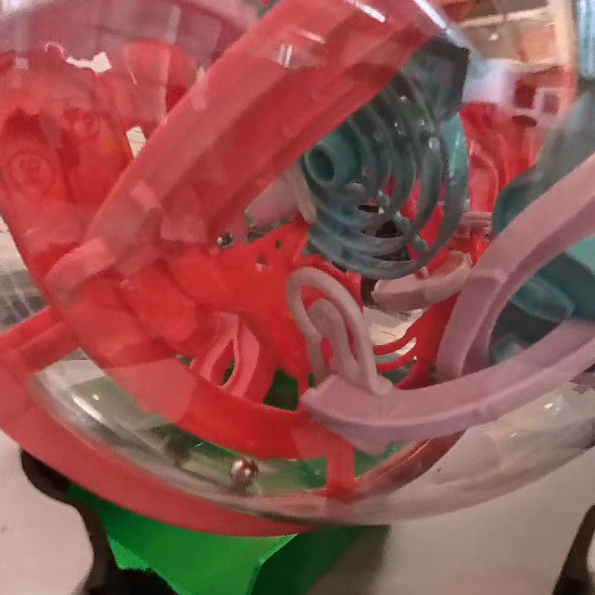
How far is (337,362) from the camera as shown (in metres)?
0.082

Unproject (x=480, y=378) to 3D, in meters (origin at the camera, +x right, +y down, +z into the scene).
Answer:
(0.029, 0.013, 0.080)

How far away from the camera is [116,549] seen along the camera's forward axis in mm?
323

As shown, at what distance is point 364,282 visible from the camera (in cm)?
8.1

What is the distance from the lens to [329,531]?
0.346 m

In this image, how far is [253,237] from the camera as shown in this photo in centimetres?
8.0

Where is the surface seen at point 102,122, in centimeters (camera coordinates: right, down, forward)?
(-2.6, -2.3, 8.0)

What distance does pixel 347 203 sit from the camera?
79 millimetres

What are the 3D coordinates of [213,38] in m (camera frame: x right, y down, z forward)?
(-0.010, -0.034, 0.078)

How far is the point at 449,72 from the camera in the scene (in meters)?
0.076

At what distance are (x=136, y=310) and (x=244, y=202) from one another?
2.3 centimetres

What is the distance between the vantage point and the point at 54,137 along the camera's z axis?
8.1 centimetres

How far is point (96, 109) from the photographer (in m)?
0.080
